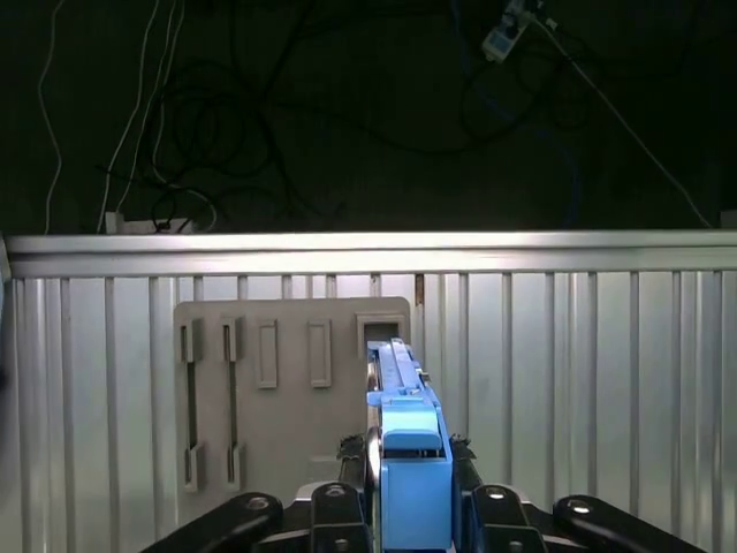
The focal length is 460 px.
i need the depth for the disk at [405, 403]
roughly 153 mm
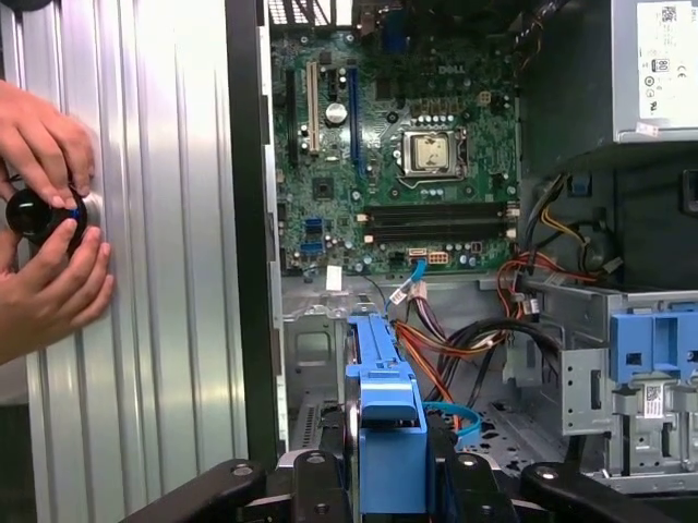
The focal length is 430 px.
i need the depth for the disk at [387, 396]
roughly 136 mm
